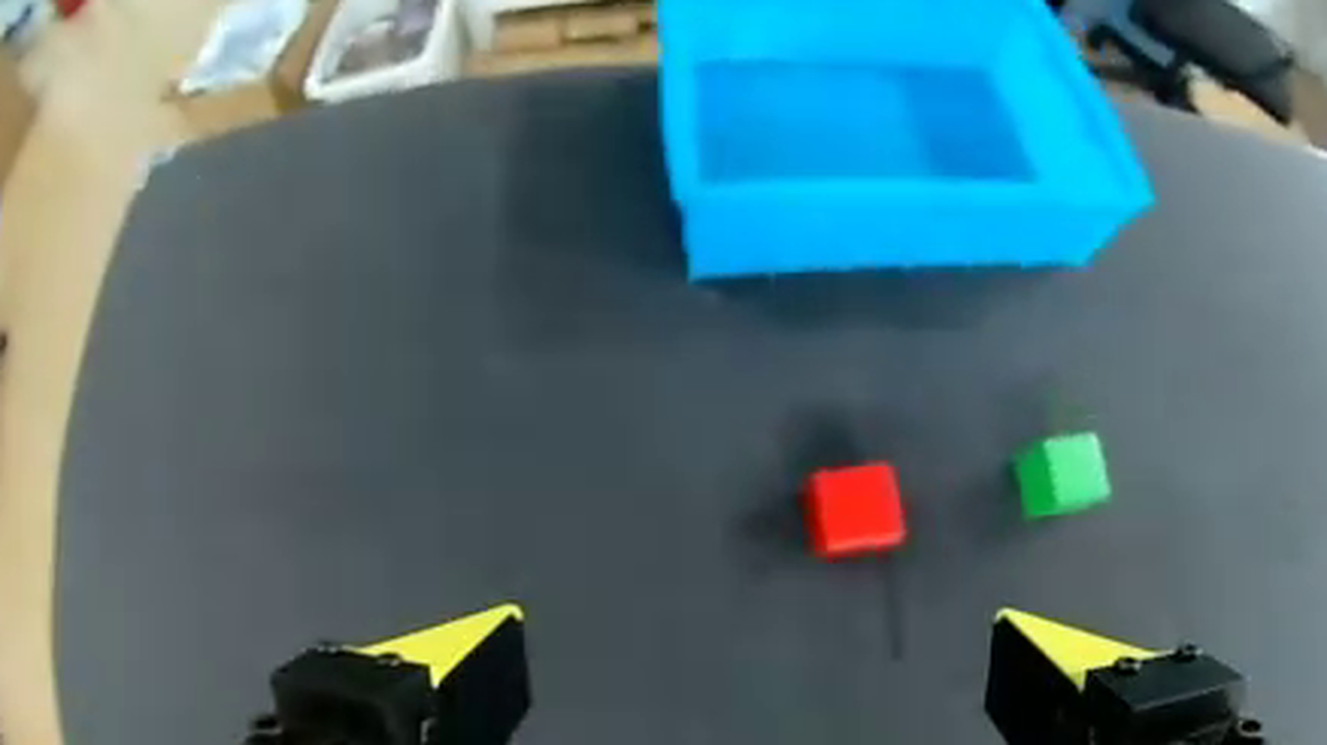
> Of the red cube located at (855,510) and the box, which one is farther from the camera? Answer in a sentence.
Of the box and the red cube located at (855,510), the one farther from the camera is the box.
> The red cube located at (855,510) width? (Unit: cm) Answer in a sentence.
The real width of the red cube located at (855,510) is roughly 3.8 cm.
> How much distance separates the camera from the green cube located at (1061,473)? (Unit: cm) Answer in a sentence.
In this image, the depth of the green cube located at (1061,473) is roughly 25.2 cm.
